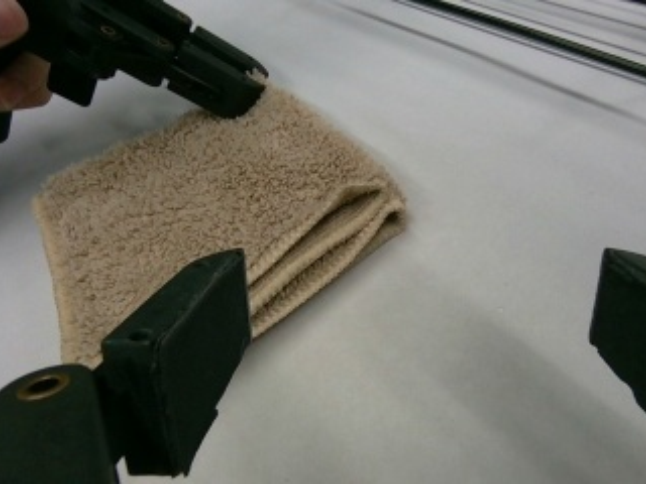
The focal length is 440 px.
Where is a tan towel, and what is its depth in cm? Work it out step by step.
Position in the image: (257, 182)
Edge pixels: (58, 299), (368, 158)
Size in pixels = sqrt((368 - 58)**2 + (299 - 158)**2) = 341 px
True size ~ 13.5 cm
Distance from the camera = focal length * true size / size in pixels = 440 * 13.5 / 341 = 17.4 cm
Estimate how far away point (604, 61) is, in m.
0.204
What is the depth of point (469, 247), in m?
0.165
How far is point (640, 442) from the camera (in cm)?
12.1
